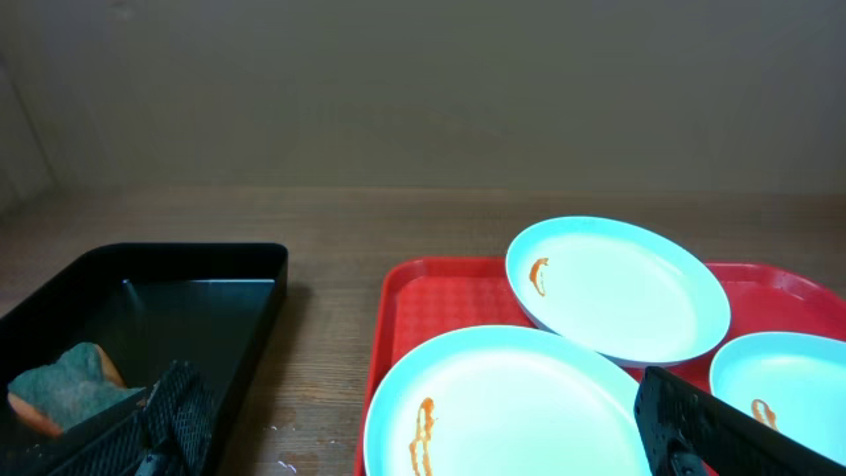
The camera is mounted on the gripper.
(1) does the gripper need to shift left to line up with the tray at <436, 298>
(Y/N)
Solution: N
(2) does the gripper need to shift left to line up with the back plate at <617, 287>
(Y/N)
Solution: N
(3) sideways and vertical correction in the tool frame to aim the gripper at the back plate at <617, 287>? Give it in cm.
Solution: Move 17.8 cm to the right and 14.0 cm down.
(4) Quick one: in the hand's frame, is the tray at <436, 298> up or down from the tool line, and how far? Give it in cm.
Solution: For the arm to point straight at the tray at <436, 298>, its up/down shift in the tool frame is 14.8 cm down.
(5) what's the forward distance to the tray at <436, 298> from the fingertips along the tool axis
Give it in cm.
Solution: 25.7 cm along the approach axis.
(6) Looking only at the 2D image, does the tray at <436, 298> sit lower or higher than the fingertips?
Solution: The tray at <436, 298> is higher in the 2D image.
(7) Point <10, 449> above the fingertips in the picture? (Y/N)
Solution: N.
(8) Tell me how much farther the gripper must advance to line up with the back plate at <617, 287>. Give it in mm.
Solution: 262 mm ahead.
